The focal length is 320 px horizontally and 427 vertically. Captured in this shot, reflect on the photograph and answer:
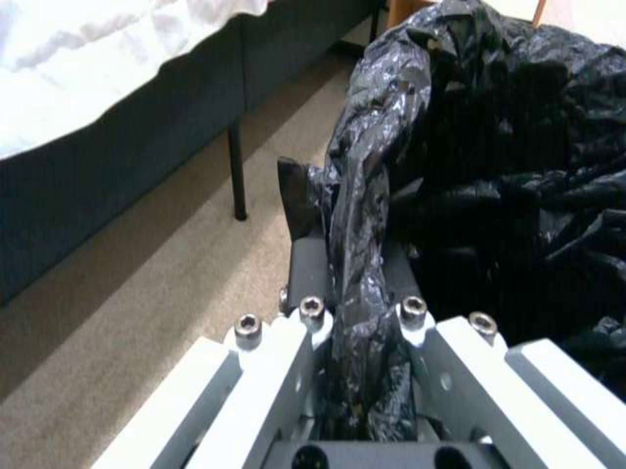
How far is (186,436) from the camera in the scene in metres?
0.07

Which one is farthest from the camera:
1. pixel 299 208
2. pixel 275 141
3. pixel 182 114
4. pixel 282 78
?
pixel 275 141

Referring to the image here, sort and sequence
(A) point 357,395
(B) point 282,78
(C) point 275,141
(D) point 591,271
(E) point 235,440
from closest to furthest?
(E) point 235,440, (A) point 357,395, (D) point 591,271, (B) point 282,78, (C) point 275,141

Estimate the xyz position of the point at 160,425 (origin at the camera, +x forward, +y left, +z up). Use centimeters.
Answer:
(7.0, 3.4, -3.2)

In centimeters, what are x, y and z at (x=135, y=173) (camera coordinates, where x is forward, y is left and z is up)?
(38.0, 21.2, 5.4)

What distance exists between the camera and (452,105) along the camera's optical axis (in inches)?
5.87

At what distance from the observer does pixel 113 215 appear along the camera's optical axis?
0.37 meters

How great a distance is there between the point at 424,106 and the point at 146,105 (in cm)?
34.7

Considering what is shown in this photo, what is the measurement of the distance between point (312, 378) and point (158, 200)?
2.238ft

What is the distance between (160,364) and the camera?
46.7 cm

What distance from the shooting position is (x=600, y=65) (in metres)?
0.15

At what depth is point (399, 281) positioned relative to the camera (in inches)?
4.48

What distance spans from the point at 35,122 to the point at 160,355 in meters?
0.32

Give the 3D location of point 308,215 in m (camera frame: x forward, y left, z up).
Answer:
(0.137, 0.002, 0.006)

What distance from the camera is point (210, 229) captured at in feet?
2.14

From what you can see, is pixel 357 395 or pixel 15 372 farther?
pixel 15 372

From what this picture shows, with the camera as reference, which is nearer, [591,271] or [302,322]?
[302,322]

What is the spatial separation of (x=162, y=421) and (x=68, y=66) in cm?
25.3

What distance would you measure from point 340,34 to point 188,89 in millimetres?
586

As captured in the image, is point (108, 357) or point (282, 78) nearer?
point (108, 357)

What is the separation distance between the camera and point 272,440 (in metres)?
0.07

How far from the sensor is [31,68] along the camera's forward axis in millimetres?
217

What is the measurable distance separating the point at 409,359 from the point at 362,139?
0.06 metres
